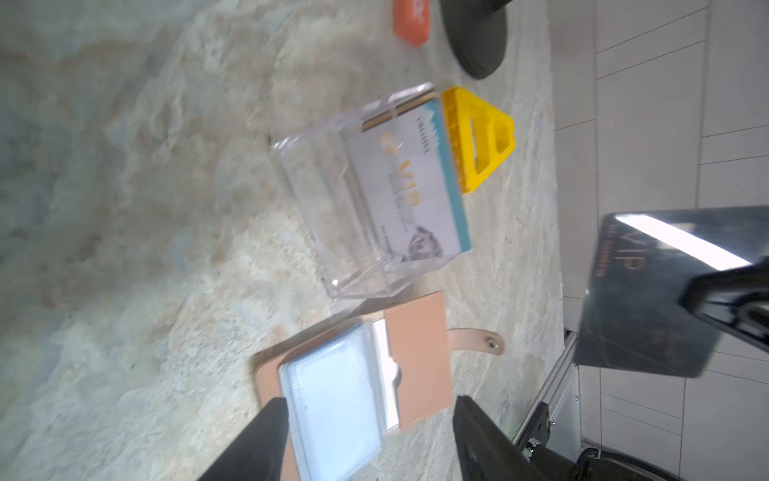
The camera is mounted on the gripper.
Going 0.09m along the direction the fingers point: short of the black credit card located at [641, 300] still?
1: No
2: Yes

1

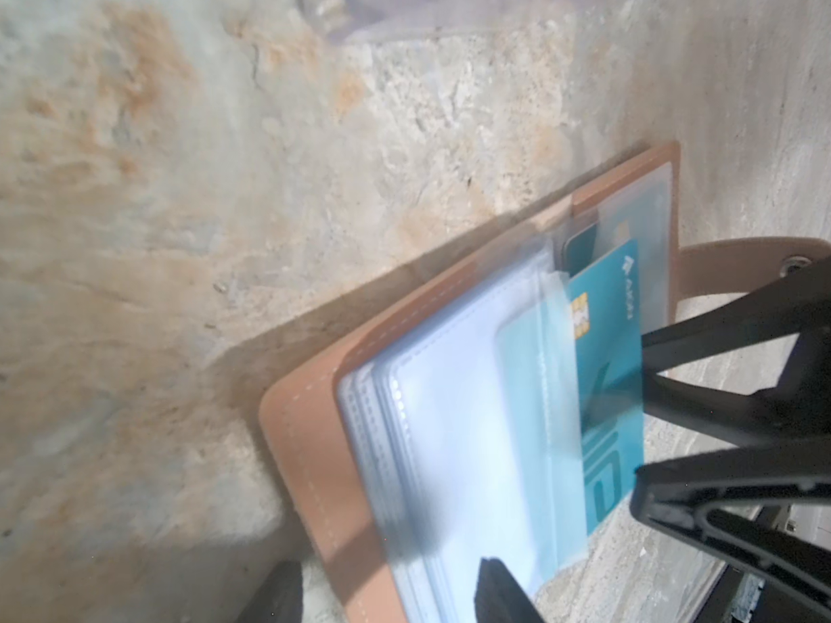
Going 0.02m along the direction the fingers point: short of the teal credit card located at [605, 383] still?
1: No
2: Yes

2

